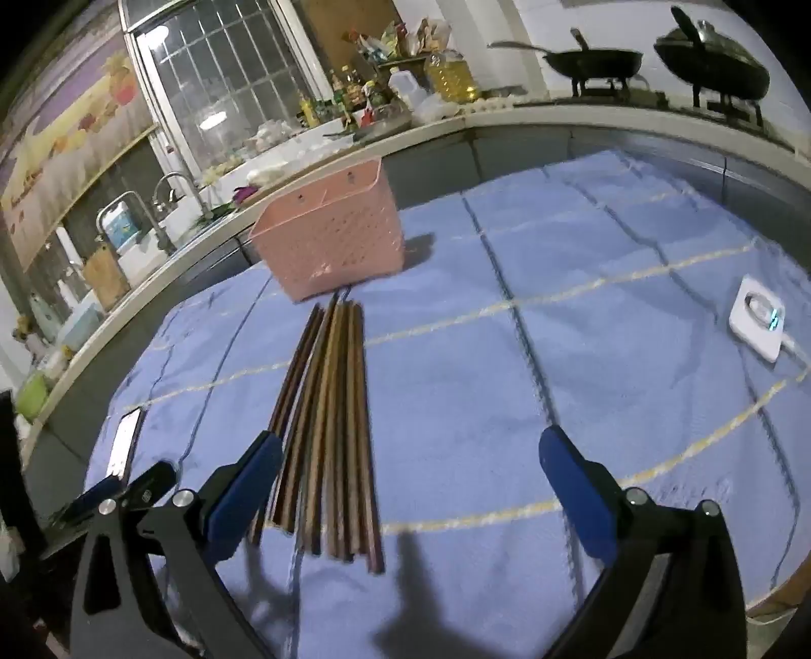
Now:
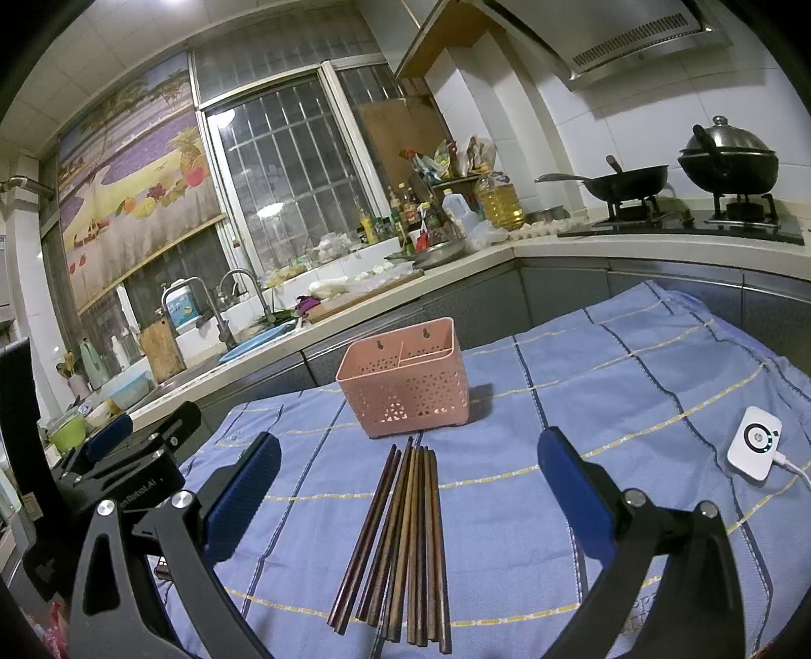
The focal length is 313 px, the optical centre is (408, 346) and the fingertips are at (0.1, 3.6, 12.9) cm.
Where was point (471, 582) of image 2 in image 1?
[405, 468]
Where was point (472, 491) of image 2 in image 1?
[405, 346]
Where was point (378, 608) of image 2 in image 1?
[293, 507]
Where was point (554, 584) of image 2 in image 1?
[517, 470]
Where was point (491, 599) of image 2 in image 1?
[433, 493]
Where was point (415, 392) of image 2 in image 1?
[336, 236]
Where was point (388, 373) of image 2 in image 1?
[304, 217]
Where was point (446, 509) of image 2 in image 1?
[372, 370]
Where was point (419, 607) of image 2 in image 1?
[340, 505]
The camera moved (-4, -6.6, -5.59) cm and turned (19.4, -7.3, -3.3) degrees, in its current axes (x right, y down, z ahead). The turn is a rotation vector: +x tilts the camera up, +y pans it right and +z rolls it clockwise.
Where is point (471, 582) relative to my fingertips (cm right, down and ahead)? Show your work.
In image 1: (405, 468)
Lens distortion: too large to triangulate
Estimated depth ~ 20.3 cm
Right of the camera ~ 5.3 cm
Down from the camera ~ 19.7 cm
Offset = (right, down, depth) - fingertips = (5.3, 19.7, 20.3) - (0.1, 3.6, 12.9) = (5.2, 16.1, 7.4) cm
Would closing now pinch that exact spot? no
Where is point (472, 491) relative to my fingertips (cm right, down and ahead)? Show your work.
In image 1: (405, 346)
Lens distortion: too large to triangulate
Estimated depth ~ 29.5 cm
Right of the camera ~ 6.7 cm
Down from the camera ~ 15.1 cm
Offset = (right, down, depth) - fingertips = (6.7, 15.1, 29.5) - (0.1, 3.6, 12.9) = (6.6, 11.5, 16.6) cm
Would closing now pinch that exact spot? no
